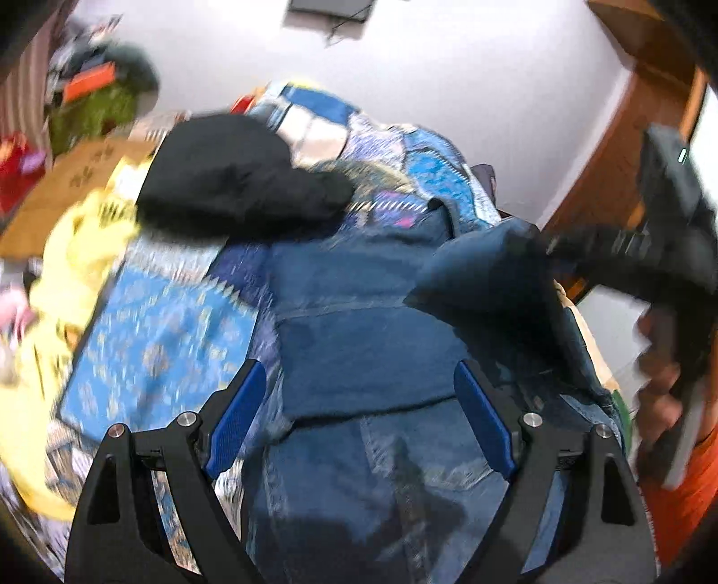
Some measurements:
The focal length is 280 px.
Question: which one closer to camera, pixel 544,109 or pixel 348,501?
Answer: pixel 348,501

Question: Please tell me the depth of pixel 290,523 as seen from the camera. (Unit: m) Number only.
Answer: 0.123

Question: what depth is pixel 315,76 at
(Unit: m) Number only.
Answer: 1.096

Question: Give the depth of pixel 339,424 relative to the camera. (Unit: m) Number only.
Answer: 0.177

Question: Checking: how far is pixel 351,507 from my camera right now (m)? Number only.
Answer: 0.127

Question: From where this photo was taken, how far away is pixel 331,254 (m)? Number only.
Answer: 0.313

